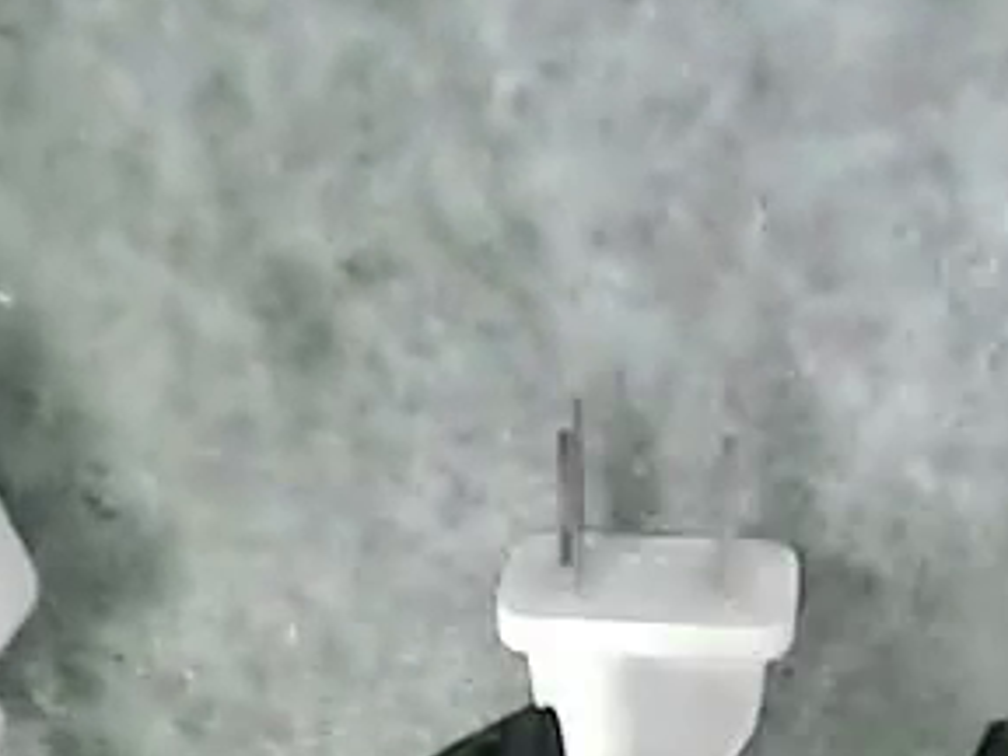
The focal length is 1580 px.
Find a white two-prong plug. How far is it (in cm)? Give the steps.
Location: (649, 635)
Edge pixels: (518, 653), (755, 728)
Apparent span = √((755 - 518)² + (728 - 653)²) = 249 px
Physical span ≈ 2.2 cm
Depth = focal length · physical span / apparent span = 1580 · 2.2 / 249 = 14.0 cm
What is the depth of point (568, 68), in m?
0.125
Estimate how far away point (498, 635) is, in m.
0.148
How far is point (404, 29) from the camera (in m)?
0.124
